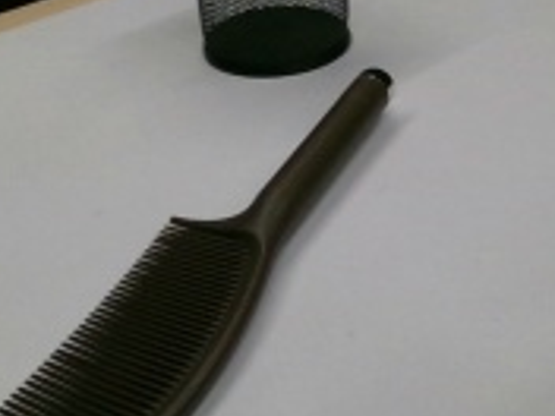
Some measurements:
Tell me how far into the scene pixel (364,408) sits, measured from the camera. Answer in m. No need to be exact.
0.19 m

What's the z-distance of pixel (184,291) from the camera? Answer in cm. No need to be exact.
22 cm

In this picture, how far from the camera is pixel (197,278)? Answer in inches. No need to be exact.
9 in

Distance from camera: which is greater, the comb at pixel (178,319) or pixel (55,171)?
Pixel (55,171)

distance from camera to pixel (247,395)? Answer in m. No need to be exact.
0.19 m

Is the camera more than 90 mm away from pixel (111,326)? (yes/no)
Yes

